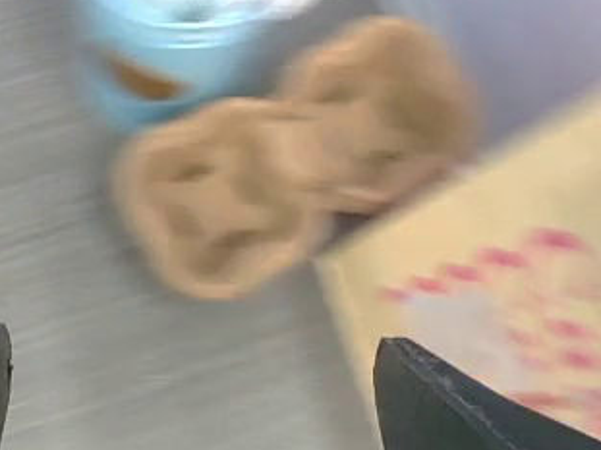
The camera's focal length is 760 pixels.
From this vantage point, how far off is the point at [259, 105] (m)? 0.447
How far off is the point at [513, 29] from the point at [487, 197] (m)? 0.220
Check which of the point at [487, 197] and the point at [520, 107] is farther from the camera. point at [520, 107]
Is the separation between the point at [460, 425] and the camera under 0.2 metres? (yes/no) yes
